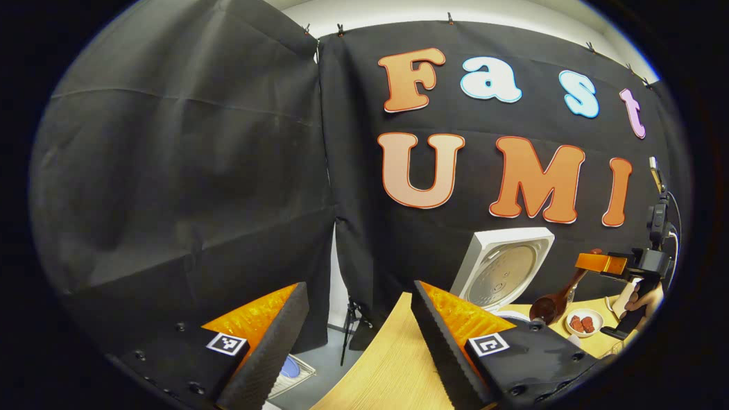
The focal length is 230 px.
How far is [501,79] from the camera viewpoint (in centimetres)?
56.4

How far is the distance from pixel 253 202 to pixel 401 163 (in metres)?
0.517

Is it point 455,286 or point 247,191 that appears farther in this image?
point 247,191

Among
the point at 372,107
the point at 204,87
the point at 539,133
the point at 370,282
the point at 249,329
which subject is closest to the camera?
the point at 249,329

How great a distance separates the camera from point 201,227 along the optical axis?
15.52 inches

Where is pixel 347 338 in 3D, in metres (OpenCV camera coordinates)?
(-0.098, 0.957, 1.162)

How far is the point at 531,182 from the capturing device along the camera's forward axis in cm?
58.9

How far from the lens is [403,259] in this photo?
2.893 ft

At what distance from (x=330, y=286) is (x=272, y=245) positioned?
62.5 cm

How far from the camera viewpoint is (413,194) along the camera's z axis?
0.780 meters

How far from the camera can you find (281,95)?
63.0cm

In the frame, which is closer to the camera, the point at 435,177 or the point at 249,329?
the point at 249,329

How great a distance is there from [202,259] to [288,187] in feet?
1.248

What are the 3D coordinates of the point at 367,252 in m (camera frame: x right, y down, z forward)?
(0.016, 0.247, 0.996)

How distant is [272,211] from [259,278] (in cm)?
22.8

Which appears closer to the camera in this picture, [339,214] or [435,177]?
[435,177]

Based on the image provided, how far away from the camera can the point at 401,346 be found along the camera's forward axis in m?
0.490

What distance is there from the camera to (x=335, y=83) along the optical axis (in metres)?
0.818

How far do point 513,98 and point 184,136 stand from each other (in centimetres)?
98.1

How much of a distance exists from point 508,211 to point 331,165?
70.5 centimetres

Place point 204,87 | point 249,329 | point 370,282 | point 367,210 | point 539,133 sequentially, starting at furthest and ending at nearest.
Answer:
point 370,282 > point 367,210 > point 539,133 > point 204,87 > point 249,329

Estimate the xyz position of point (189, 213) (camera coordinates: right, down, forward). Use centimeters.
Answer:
(-37.4, 2.5, 36.5)

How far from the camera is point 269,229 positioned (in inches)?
23.41
